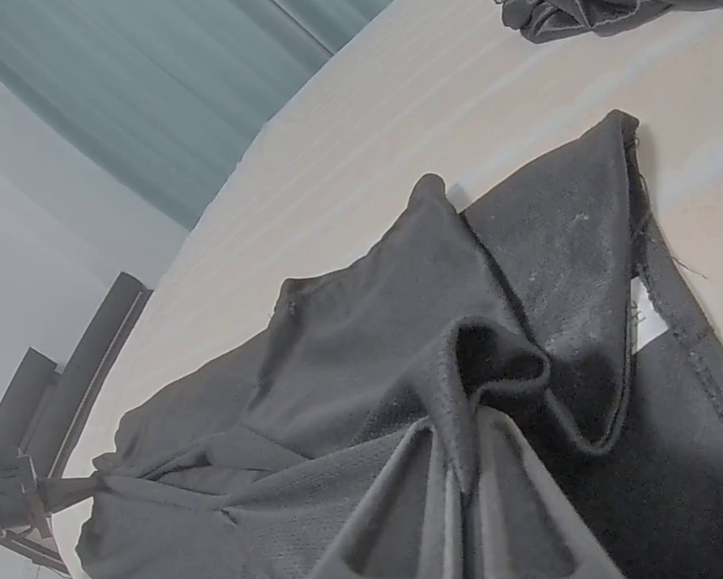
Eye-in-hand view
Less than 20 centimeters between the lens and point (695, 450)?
yes
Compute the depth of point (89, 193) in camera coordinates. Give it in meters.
2.306 meters
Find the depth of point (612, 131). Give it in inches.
4.7 inches
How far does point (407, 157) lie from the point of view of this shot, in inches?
11.5 inches
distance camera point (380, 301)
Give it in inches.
7.7 inches
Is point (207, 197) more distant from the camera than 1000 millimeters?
yes
